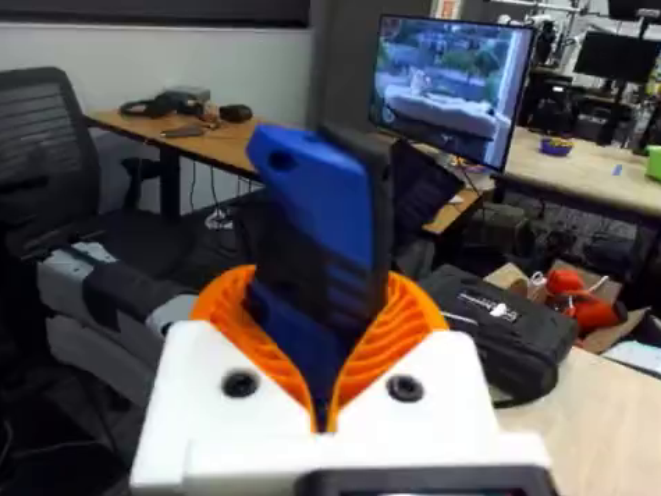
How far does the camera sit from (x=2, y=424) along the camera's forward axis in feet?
4.302

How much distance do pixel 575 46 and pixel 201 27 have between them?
3.860m

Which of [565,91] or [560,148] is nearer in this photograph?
[560,148]

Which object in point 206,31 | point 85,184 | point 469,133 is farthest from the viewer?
point 206,31

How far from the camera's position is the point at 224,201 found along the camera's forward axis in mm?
2995

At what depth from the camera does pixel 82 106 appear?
6.668ft

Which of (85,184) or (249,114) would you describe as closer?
(85,184)

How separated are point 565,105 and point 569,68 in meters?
2.525

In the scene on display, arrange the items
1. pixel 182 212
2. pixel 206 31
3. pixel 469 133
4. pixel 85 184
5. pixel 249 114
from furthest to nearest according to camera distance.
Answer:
pixel 182 212 > pixel 206 31 > pixel 249 114 > pixel 85 184 > pixel 469 133

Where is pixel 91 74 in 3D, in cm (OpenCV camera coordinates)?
(-98.0, -71.0, 202.4)

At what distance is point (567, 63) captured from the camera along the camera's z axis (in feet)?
15.416

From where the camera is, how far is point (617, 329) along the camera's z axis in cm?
97.3

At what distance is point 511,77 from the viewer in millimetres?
1238

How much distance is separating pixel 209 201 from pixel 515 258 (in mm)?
1676

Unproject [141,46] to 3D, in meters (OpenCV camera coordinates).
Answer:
(-0.827, -0.879, 2.169)

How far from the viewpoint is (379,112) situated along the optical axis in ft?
5.255

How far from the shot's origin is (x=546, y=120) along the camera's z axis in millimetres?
2576

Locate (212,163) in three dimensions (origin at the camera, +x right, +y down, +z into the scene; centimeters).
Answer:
(-39.1, -27.8, 165.7)

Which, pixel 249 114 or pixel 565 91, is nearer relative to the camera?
pixel 249 114

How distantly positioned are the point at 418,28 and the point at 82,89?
139.1cm

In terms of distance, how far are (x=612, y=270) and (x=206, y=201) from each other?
83.61 inches

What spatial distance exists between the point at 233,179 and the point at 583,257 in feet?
6.378

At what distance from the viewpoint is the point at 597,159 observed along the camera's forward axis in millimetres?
2270
